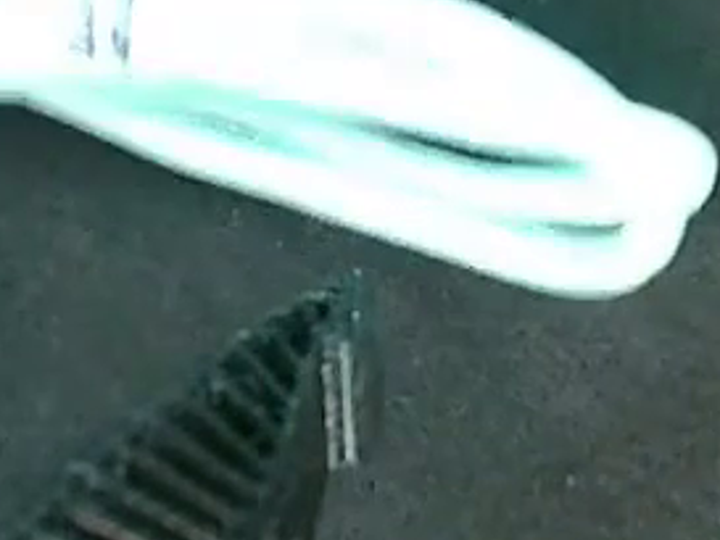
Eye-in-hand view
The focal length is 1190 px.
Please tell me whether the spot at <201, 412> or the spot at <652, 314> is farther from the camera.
the spot at <652, 314>
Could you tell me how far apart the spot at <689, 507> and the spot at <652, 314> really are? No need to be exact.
35 millimetres
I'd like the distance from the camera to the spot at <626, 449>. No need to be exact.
196 millimetres
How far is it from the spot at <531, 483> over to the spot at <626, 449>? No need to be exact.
17 millimetres
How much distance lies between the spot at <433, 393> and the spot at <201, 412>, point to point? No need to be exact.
86 millimetres
